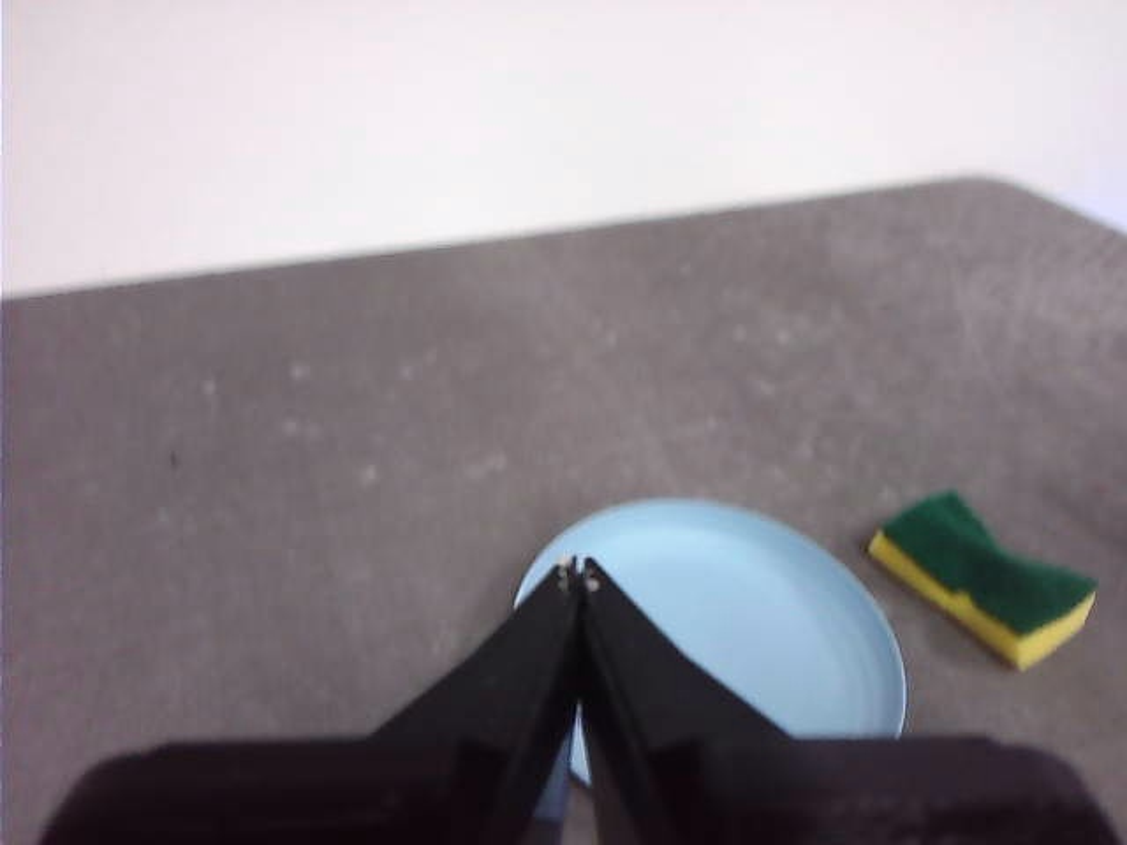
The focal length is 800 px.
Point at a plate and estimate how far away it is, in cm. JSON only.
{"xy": [745, 594], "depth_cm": 46.8}
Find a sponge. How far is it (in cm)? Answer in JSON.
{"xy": [1023, 606], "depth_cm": 43.4}
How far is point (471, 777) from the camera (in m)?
0.060
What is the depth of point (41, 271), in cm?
69.6
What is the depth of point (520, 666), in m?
0.093
